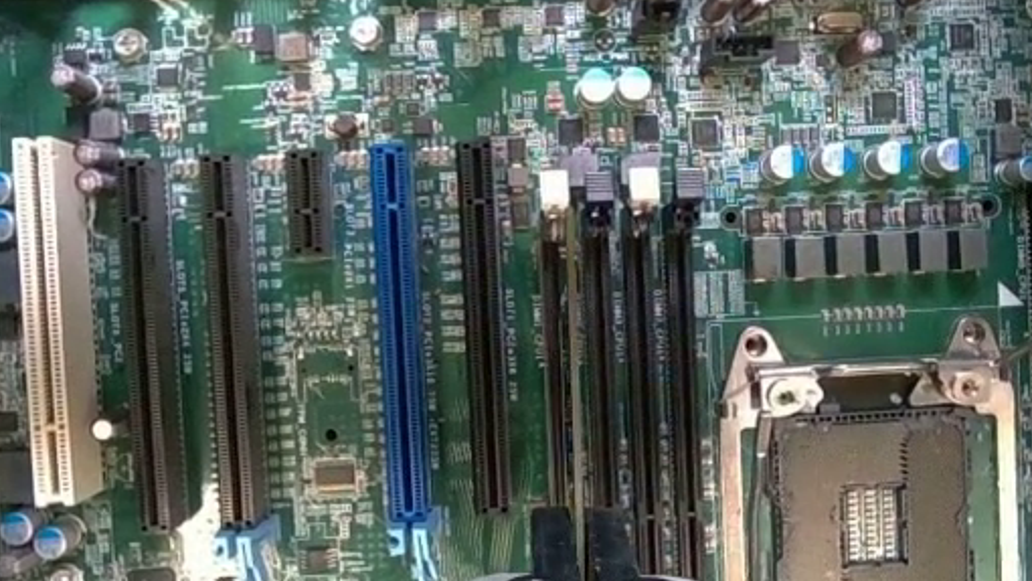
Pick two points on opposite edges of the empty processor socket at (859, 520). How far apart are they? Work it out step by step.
Physical size ≈ 4.9 cm
Endpoints: (778, 523), (966, 517)
Apparent size = √((966 − 778)² + (523 − 517)²) = 188 px
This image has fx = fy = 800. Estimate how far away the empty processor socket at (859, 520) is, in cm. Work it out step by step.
Depth = focal length × physical size ÷ apparent size = 800 × 4.9 ÷ 188 = 20.9 cm
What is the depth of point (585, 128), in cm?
20.2
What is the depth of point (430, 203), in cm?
20.1
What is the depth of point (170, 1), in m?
0.199
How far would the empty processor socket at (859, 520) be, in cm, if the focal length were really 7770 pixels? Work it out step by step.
Depth = focal length × physical size ÷ apparent size = 7770 × 4.9 ÷ 188 = 202.5 cm
